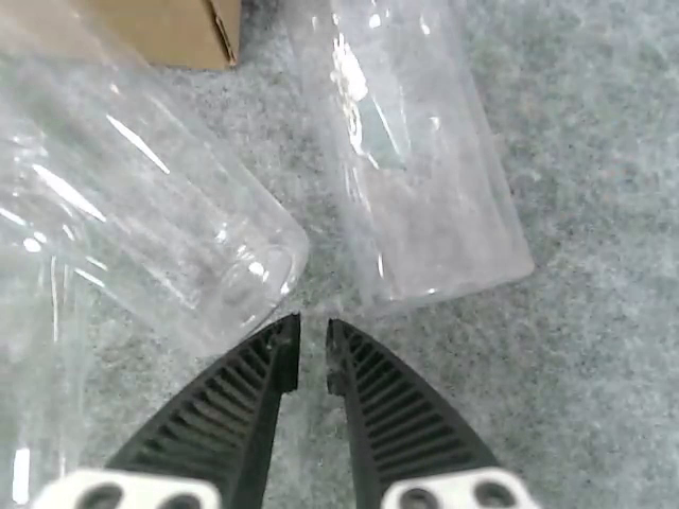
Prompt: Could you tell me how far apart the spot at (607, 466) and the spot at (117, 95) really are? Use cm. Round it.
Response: 19 centimetres

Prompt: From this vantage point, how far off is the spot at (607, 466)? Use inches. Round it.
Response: 6 inches

